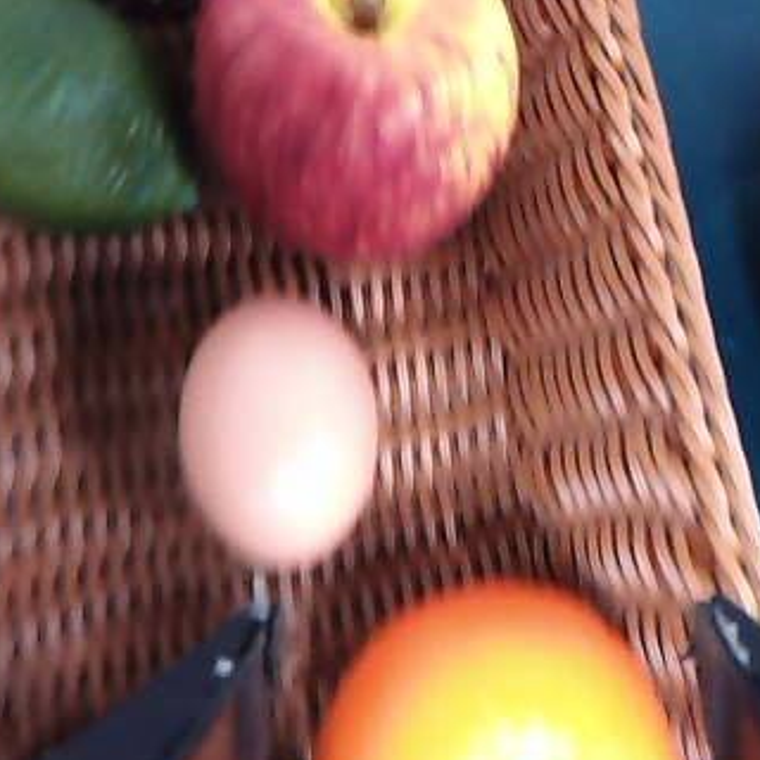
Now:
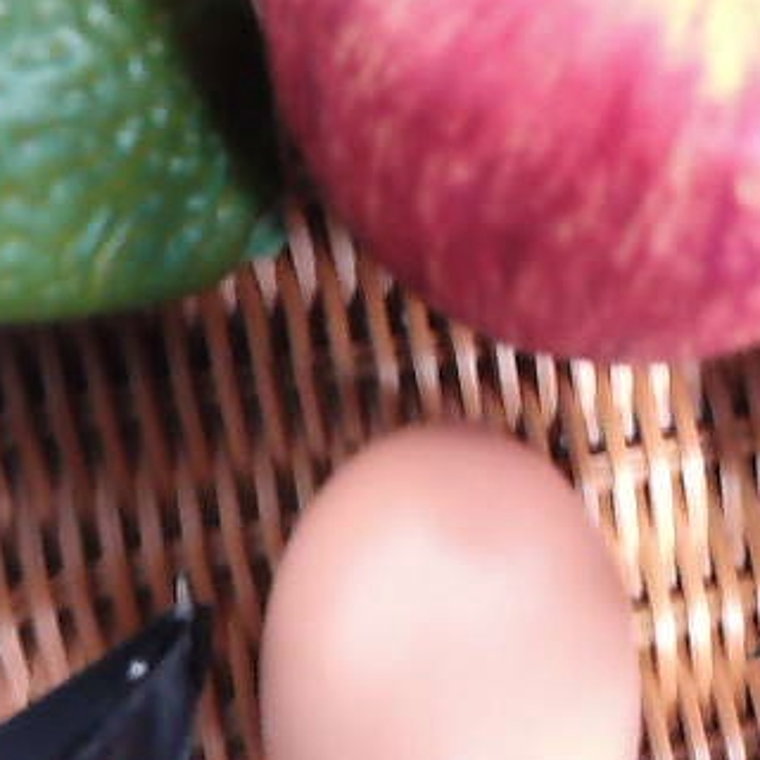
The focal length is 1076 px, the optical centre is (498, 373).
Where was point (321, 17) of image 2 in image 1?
[220, 67]
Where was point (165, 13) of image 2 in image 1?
[151, 81]
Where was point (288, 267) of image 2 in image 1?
[197, 239]
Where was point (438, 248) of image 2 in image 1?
[268, 165]
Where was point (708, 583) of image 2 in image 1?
[430, 421]
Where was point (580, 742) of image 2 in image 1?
[338, 433]
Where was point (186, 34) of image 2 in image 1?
[160, 91]
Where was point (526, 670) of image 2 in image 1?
[310, 393]
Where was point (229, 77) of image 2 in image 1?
[176, 116]
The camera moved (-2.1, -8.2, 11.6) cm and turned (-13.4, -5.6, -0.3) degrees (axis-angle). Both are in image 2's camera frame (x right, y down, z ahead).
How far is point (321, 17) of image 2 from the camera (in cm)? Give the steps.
In image 1: (220, 67)
Lens distortion: small
Without the rotation = (220, 67) rotated by (13.4, 5.6, 0.3) degrees = (310, -221)
Shift in y = -221 - 17 = -238 px
Pixels from centre = -221 - 373 = -594 px
Depth = (focal length * move down - pixels from centre * move ahead) / shift = (1076 * (-8.2) - (-594) * 11.6) / (-238) = (-8823.2 - (-6890.4)) / (-238) = -1932.8 / (-238) = 8.1 cm
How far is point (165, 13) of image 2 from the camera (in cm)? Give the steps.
In image 1: (151, 81)
Lens distortion: small
Without the rotation = (151, 81) rotated by (13.4, 5.6, 0.3) degrees = (239, -202)
Shift in y = -202 - 13 = -215 px
Pixels from centre = -202 - 373 = -575 px
Depth = (focal length * move down - pixels from centre * move ahead) / shift = (1076 * (-8.2) - (-575) * 11.6) / (-215) = (-8823.2 - (-6670)) / (-215) = -2153.2 / (-215) = 10.0 cm
